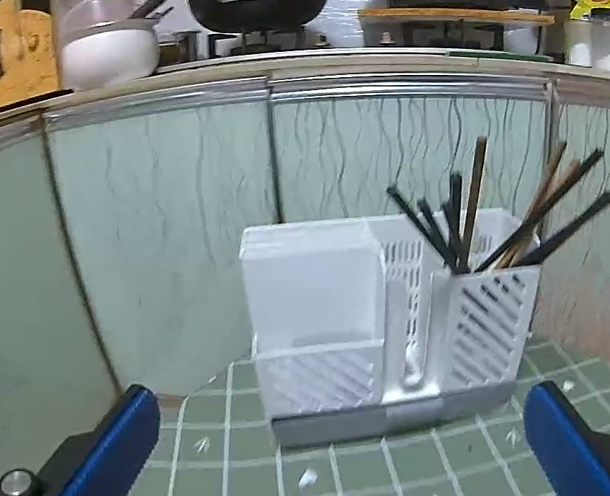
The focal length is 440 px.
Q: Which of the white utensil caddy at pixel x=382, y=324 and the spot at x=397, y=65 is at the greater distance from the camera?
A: the spot at x=397, y=65
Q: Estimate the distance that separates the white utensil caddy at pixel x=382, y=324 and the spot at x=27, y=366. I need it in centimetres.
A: about 68.0 cm
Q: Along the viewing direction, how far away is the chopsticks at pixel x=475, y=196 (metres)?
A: about 0.292 m
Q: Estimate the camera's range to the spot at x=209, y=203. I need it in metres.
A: about 0.749 m
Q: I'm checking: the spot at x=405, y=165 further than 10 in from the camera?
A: yes
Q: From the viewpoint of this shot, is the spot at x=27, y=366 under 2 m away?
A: yes
